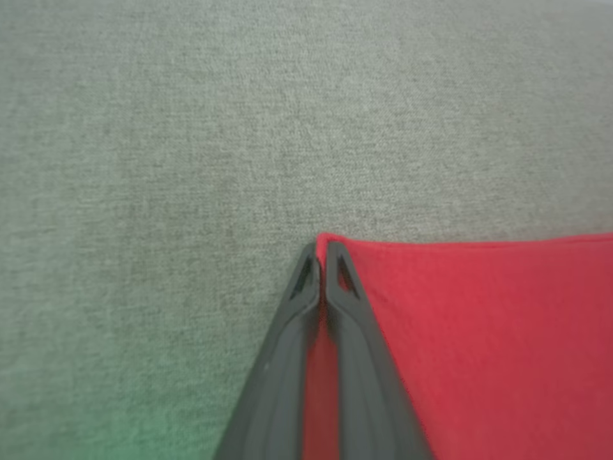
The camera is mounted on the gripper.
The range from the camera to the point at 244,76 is 11.8 cm.
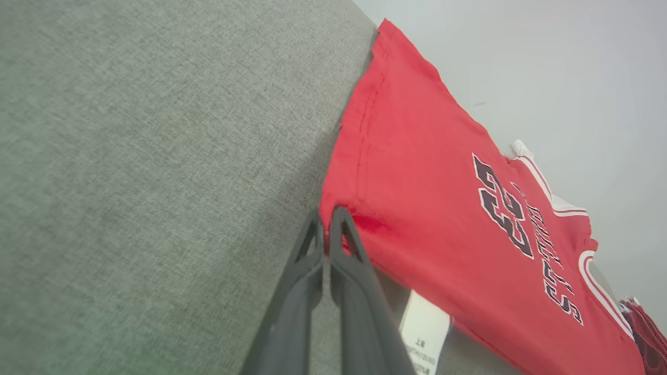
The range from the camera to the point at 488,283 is 18.5 cm.
